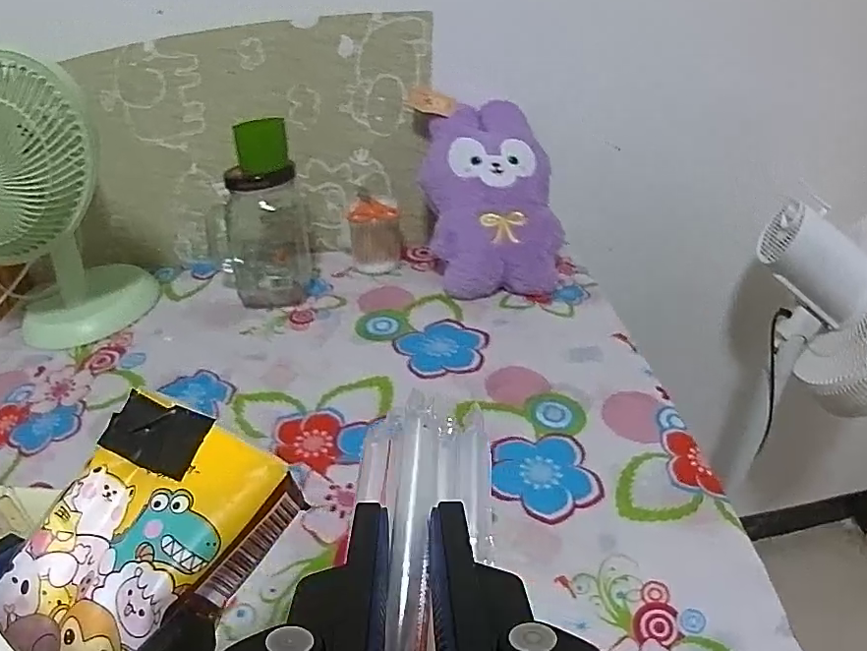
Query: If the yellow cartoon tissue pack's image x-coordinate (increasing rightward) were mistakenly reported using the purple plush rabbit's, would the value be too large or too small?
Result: too large
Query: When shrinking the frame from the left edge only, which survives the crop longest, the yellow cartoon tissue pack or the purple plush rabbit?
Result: the purple plush rabbit
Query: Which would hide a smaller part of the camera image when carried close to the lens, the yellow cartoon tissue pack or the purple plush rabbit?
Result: the yellow cartoon tissue pack
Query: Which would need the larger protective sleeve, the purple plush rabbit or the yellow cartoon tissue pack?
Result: the purple plush rabbit
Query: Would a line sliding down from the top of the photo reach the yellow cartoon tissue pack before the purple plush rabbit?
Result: no
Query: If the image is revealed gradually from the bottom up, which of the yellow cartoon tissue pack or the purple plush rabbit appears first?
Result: the yellow cartoon tissue pack
